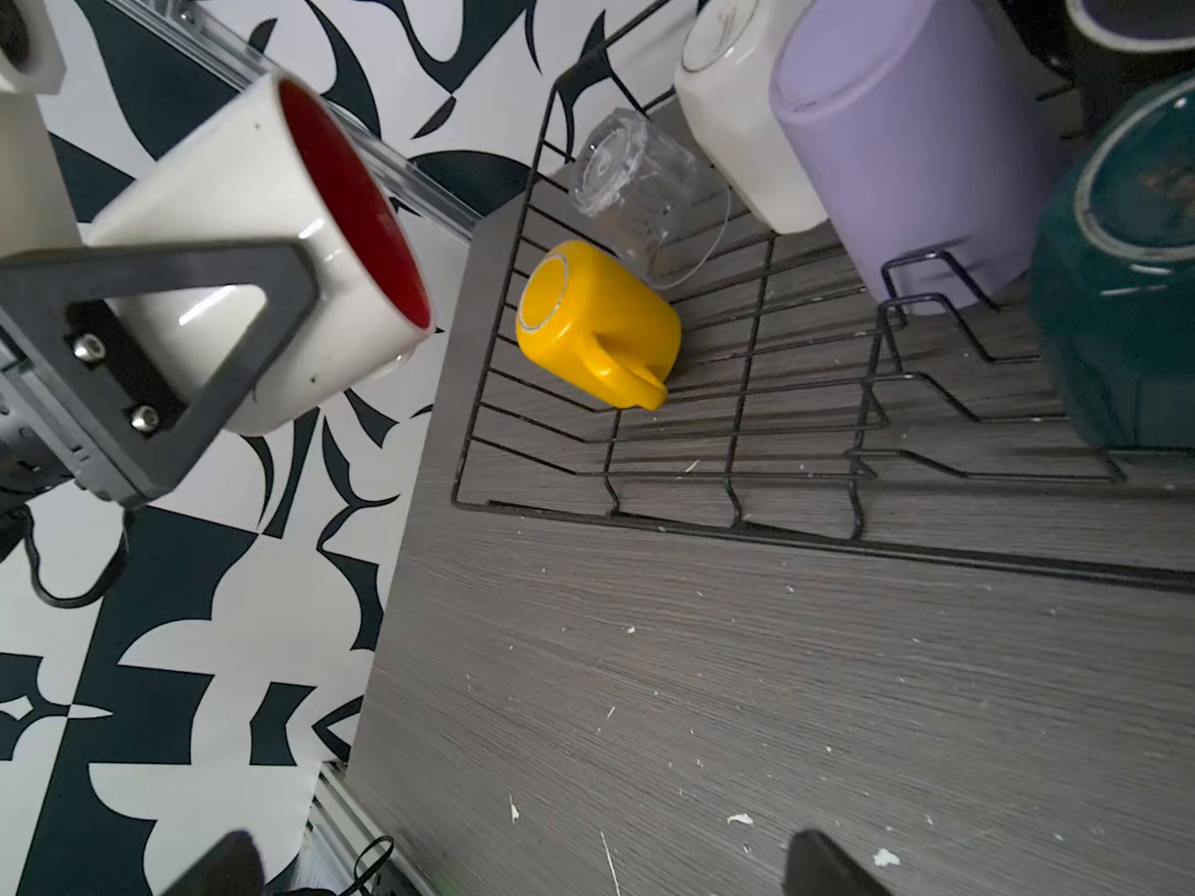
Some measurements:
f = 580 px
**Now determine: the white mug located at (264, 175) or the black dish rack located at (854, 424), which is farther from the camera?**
The black dish rack

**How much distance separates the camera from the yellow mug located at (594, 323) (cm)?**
36.6 cm

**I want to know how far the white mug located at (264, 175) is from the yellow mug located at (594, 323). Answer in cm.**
23.6 cm

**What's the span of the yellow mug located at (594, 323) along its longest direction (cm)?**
11.1 cm

